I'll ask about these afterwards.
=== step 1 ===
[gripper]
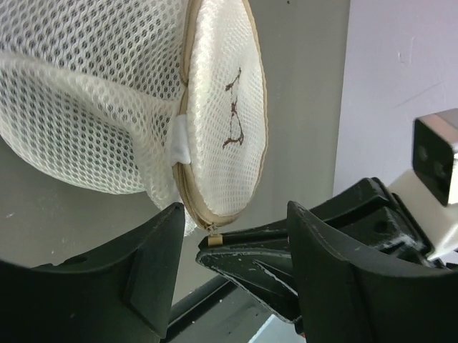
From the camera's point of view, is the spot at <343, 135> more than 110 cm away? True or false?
False.
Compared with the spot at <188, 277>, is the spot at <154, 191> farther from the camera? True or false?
False.
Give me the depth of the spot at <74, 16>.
13.3 cm, roughly.
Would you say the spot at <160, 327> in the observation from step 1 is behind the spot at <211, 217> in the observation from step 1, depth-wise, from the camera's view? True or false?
False.
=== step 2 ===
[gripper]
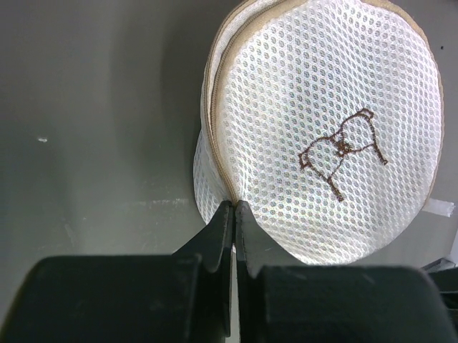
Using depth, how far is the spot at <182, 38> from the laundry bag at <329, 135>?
11.3 cm
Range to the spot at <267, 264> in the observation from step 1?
18.0 cm, roughly.
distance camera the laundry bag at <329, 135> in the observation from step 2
Estimated at 16.9 cm.
